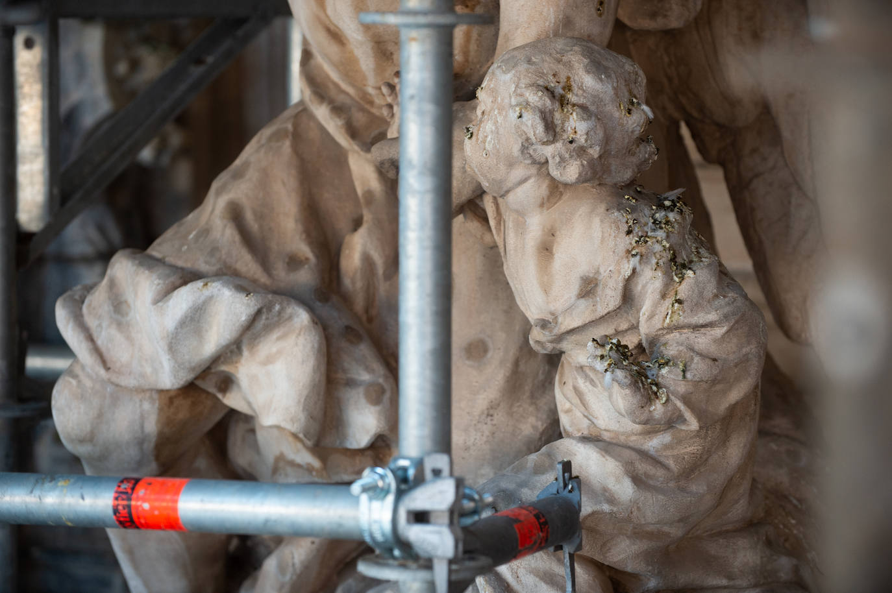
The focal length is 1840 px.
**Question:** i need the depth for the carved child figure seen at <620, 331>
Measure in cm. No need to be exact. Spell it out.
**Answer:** one hundred ninety centimetres

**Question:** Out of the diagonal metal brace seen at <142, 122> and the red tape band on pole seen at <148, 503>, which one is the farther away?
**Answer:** the diagonal metal brace

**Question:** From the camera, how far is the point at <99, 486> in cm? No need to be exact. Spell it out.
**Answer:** one hundred seventy-five centimetres

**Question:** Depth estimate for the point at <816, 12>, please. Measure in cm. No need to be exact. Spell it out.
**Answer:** two hundred sixteen centimetres

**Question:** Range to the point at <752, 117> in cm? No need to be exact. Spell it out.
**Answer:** two hundred thirty centimetres

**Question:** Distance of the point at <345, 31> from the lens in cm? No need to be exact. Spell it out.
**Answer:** two hundred twelve centimetres

